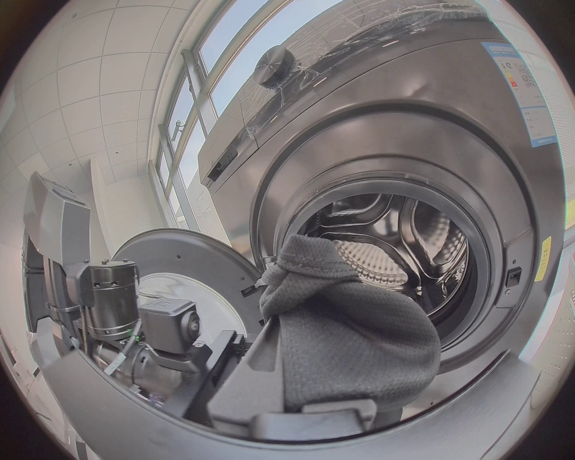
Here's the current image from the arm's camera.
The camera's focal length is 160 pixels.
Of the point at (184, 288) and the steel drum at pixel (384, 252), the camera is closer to the point at (184, 288).
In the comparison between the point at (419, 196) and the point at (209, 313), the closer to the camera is the point at (419, 196).
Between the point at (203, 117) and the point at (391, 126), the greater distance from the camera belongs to the point at (203, 117).
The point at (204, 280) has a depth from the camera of 26.2 cm.
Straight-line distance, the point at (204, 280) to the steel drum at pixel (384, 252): 50.1 cm.
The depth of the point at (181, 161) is 212.2 cm.
